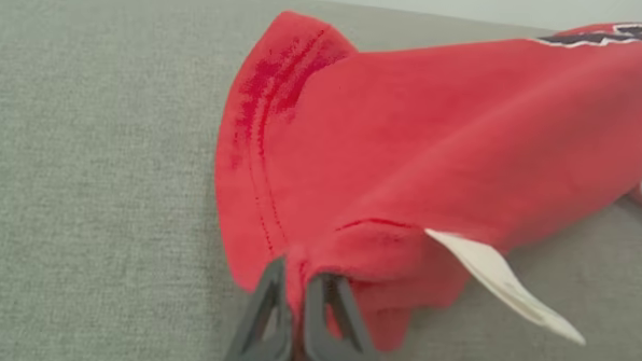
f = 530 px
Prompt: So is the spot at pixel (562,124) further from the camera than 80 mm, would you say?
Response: yes

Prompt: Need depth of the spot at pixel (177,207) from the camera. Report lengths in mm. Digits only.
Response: 197

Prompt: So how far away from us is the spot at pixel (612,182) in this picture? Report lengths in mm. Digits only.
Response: 211

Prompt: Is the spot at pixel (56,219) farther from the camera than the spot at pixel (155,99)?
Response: no

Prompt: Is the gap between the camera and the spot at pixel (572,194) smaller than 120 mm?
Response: no

